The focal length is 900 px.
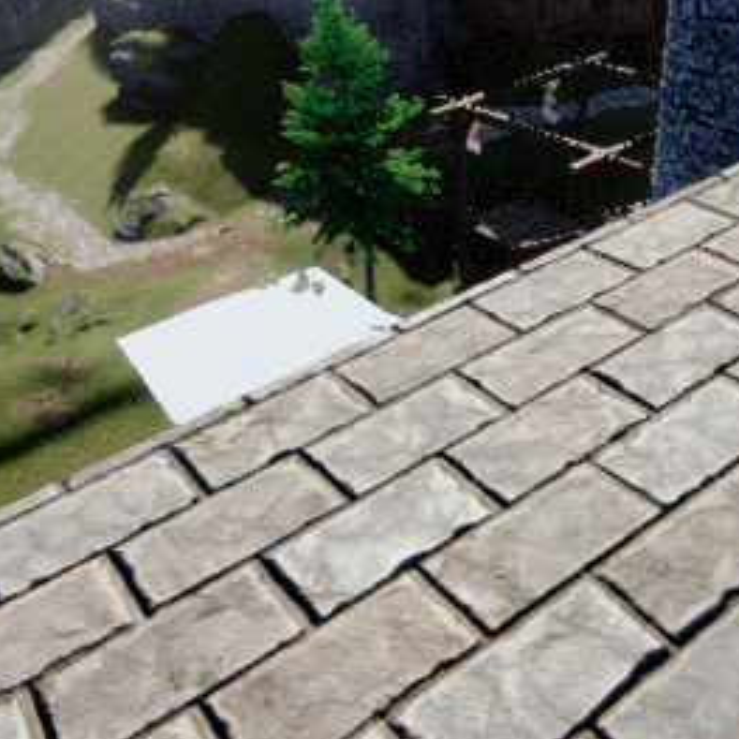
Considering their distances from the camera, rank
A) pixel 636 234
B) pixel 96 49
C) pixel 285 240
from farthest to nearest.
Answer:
pixel 96 49 > pixel 285 240 > pixel 636 234

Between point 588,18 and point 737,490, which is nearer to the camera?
point 737,490

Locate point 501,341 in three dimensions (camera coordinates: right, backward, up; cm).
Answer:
(21, -143, 5)

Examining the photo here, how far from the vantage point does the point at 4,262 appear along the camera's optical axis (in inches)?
1458

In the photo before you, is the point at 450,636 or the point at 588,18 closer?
the point at 450,636

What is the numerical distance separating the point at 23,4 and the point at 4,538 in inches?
3300

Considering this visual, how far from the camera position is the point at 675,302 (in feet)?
4.84

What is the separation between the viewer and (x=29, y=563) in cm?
113

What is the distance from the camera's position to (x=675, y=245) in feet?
5.33

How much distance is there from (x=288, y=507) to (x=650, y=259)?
0.83 m

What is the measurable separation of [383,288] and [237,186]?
1302cm

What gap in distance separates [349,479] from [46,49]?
74709 millimetres

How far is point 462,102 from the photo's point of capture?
93.3ft

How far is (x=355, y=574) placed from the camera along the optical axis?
107 cm

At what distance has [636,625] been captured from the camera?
0.98m

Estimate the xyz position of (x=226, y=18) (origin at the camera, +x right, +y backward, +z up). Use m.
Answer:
(-8.24, -50.75, 20.42)

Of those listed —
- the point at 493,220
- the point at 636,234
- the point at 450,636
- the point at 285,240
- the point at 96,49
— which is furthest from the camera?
the point at 96,49

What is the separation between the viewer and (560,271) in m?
1.59

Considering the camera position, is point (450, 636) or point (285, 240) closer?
point (450, 636)

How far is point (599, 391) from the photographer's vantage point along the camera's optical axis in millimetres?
1304

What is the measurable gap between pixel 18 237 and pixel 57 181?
6.51m

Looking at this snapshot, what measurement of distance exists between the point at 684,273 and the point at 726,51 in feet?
40.4

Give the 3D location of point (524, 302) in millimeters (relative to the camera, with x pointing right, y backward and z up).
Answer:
(263, -1516, 119)
